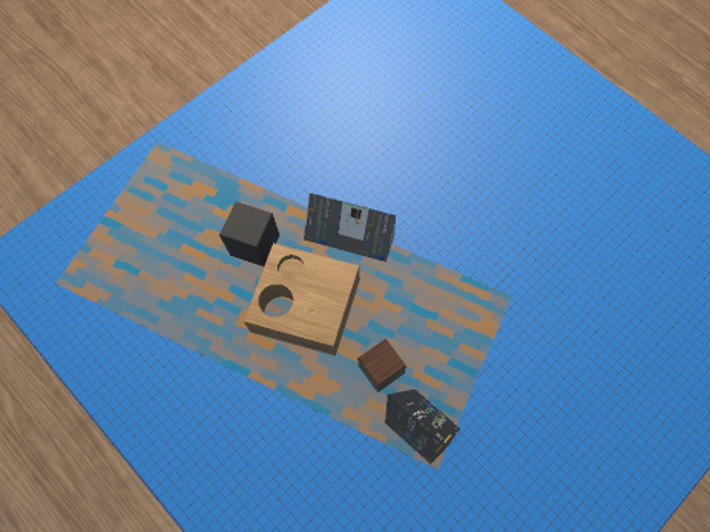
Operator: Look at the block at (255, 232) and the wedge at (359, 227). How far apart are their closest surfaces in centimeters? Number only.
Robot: 3.2
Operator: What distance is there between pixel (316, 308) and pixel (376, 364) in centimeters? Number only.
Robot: 9.7
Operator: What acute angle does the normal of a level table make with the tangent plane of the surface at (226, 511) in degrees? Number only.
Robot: 90
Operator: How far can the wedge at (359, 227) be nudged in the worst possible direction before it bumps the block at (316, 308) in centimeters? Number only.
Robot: 3.2
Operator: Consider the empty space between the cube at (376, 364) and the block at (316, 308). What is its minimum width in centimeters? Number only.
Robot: 3.1
